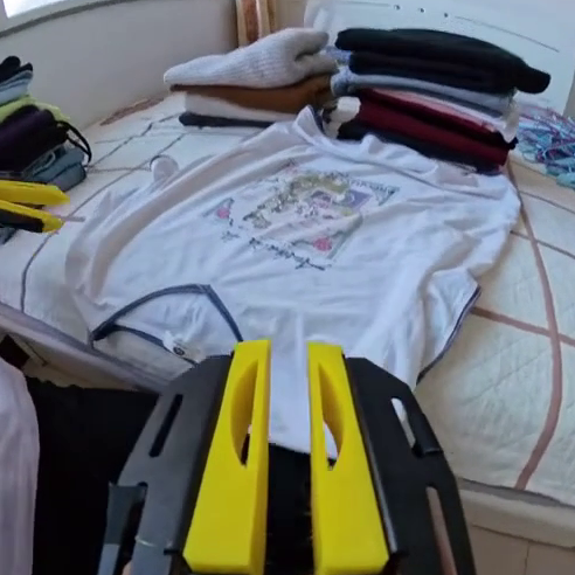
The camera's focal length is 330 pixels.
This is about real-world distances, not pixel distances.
[INFO] d(the point at (x=313, y=316), the point at (x=525, y=302)): 249 millimetres
[INFO] depth margin the point at (x=525, y=302) over the point at (x=527, y=435): 84 millimetres
[INFO] estimated 3D distance, the point at (x=527, y=435) to the point at (x=455, y=447): 75 millimetres
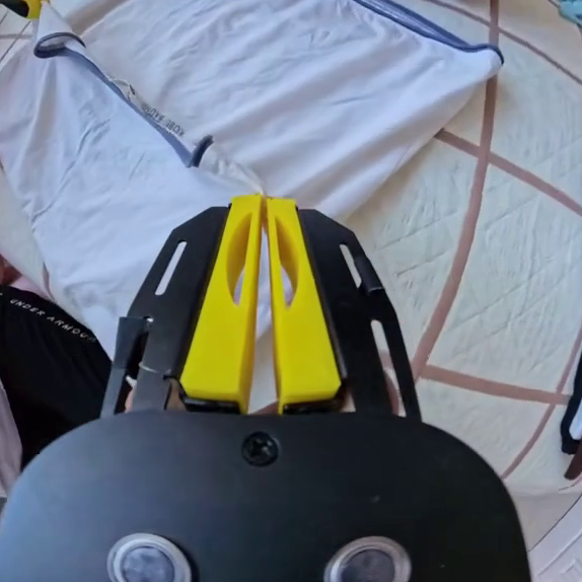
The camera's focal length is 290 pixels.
[INFO] d(the point at (x=422, y=103), the point at (x=484, y=73)): 81 millimetres
[INFO] estimated 3D distance, the point at (x=225, y=135) to the point at (x=108, y=180): 119 millimetres
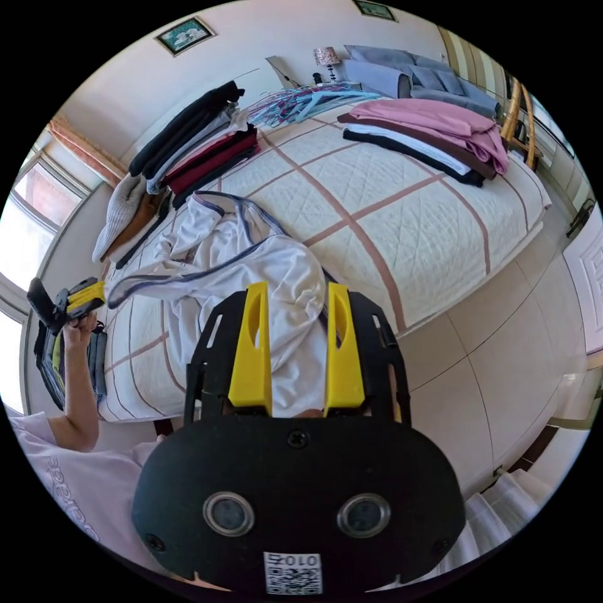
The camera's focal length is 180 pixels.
[INFO] d(the point at (x=315, y=237), the point at (x=370, y=389)): 206 millimetres
[INFO] estimated 3D distance, the point at (x=247, y=169) to the point at (x=245, y=216): 238 millimetres
